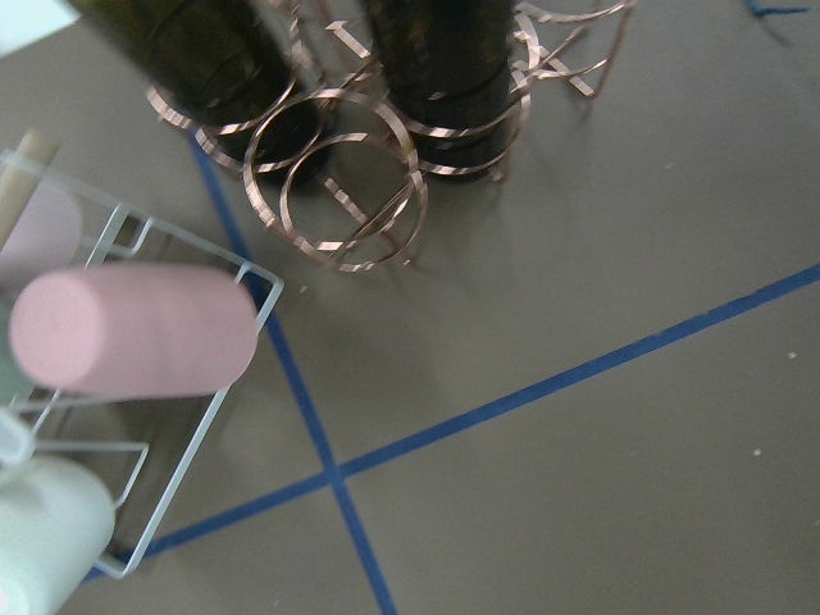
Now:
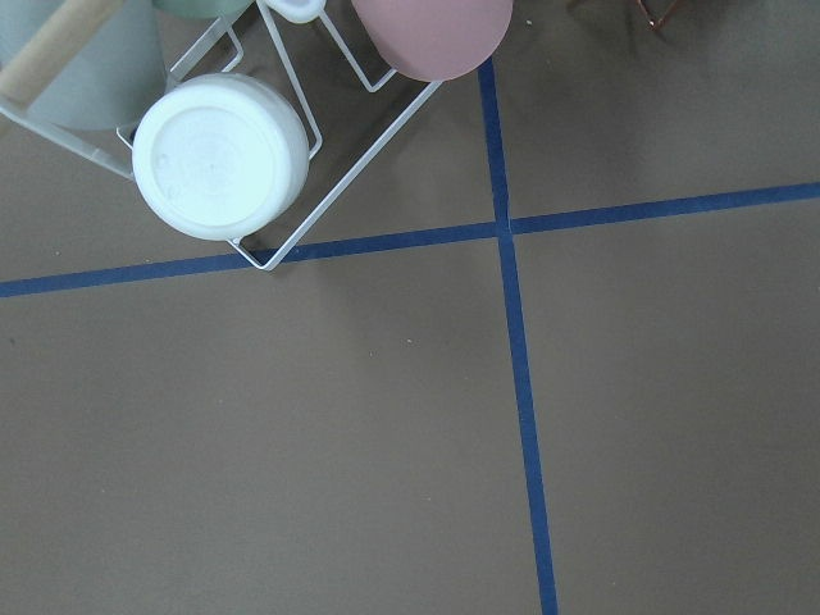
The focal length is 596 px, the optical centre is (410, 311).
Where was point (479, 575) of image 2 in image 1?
out of view
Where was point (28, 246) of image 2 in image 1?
out of view
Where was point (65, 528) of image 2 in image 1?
out of view
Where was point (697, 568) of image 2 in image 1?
out of view
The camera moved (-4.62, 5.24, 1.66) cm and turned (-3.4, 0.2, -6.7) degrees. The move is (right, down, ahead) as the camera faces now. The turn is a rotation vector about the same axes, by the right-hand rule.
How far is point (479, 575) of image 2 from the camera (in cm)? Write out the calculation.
Match in image 1: out of view, so can't triangulate
Depth by eye: about 37.3 cm
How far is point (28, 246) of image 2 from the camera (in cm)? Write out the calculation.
Match in image 1: out of view, so can't triangulate
Depth by eye: about 39.3 cm
